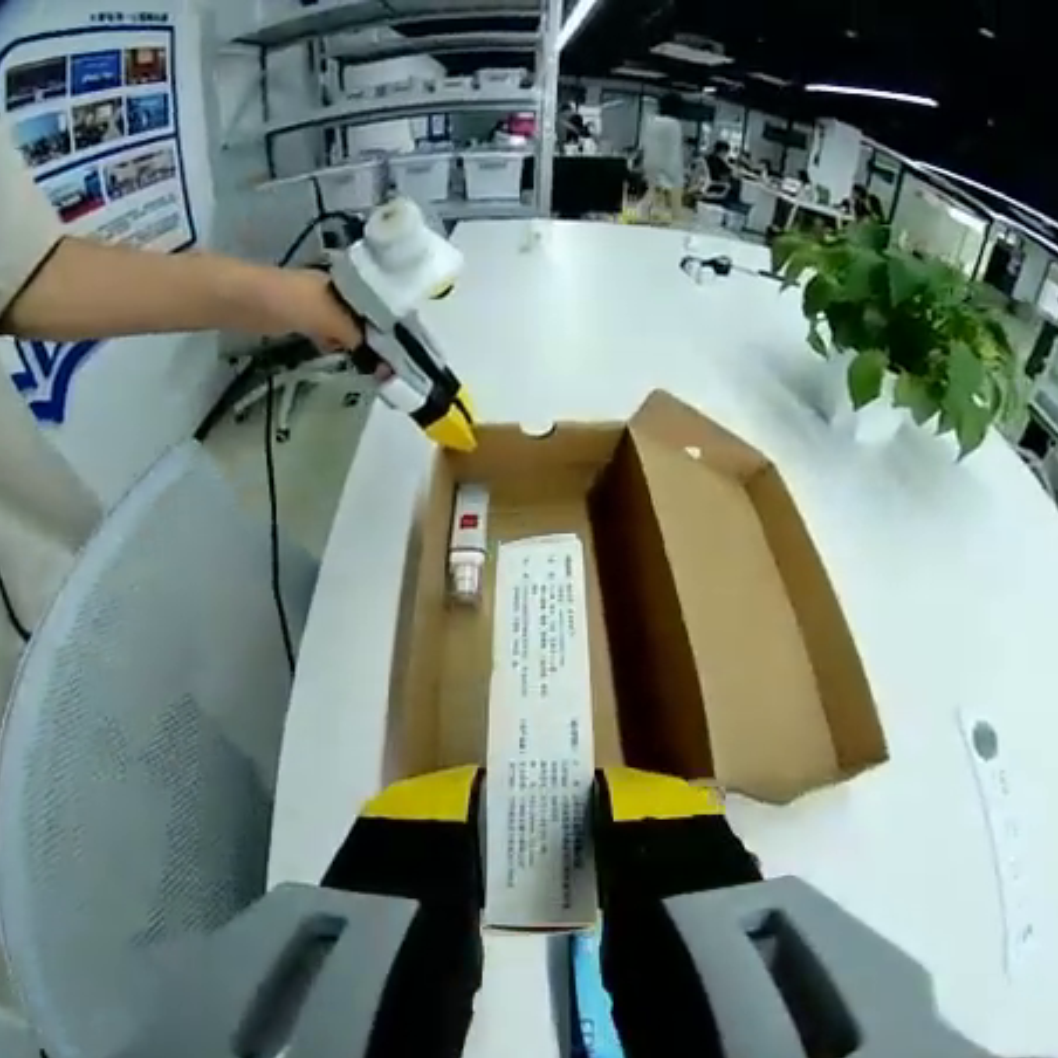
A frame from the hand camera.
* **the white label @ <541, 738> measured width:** 2.6 cm
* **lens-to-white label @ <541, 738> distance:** 11.8 cm
